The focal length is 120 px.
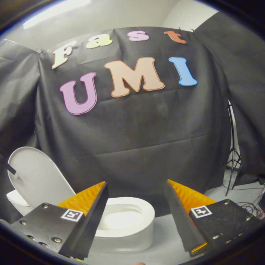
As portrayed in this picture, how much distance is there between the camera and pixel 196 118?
0.782m

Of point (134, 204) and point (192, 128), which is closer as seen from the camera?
point (134, 204)

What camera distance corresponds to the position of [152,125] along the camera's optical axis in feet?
2.620

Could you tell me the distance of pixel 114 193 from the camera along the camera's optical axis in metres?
0.835

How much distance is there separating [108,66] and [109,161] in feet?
2.666

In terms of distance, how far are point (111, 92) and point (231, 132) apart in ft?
3.691

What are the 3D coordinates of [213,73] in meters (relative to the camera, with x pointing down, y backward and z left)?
(-0.605, -0.758, -0.695)

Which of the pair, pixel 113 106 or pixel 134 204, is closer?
pixel 134 204

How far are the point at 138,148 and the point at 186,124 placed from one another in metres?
0.394

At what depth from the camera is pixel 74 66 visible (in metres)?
0.783

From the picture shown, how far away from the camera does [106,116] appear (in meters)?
0.803

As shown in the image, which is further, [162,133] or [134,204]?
[162,133]

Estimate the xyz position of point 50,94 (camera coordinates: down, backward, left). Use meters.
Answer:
(-0.384, -0.819, 0.701)

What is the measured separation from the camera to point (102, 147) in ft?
2.687

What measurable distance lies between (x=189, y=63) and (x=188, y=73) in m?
0.132

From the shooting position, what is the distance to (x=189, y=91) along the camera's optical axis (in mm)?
779

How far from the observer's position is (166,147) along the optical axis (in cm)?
80.3

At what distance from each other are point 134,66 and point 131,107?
374 mm

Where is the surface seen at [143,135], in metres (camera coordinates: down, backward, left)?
(0.021, -0.804, -0.072)

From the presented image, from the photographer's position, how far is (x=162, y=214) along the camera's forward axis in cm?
83.5

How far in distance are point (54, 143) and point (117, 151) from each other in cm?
52.5
